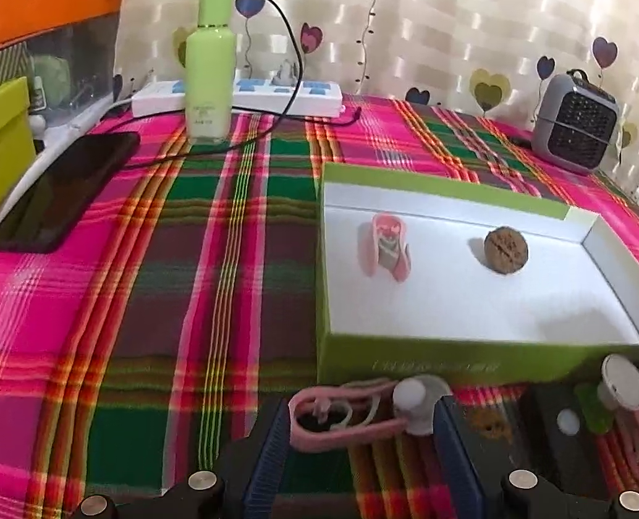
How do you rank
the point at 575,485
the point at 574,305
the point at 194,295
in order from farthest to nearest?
1. the point at 574,305
2. the point at 194,295
3. the point at 575,485

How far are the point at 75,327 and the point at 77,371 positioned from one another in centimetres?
2.9

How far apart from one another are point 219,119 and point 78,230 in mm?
163

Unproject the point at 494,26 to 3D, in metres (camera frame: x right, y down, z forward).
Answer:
(0.265, -0.393, 0.489)

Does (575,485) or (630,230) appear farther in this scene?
(630,230)

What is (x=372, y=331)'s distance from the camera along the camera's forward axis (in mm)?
186

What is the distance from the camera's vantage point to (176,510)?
0.06 metres

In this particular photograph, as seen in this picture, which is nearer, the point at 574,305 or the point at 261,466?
the point at 261,466

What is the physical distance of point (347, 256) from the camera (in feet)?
0.75

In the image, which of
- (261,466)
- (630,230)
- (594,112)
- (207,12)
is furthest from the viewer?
(594,112)

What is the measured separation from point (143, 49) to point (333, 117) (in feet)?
1.08

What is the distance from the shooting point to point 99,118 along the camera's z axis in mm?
416

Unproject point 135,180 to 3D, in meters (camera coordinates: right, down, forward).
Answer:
(-0.149, -0.067, 0.279)

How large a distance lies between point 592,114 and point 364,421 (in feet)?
1.63

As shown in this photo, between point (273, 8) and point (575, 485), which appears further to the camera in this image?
point (273, 8)

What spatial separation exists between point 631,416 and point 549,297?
0.10 m

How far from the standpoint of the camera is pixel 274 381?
0.524 ft

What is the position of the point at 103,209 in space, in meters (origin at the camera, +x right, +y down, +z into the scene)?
(-0.160, -0.041, 0.248)

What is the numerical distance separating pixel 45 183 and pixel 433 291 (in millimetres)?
315

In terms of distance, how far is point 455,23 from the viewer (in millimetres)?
486

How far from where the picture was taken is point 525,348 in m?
0.14

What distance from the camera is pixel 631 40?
43.1 cm

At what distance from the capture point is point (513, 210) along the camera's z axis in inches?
10.52
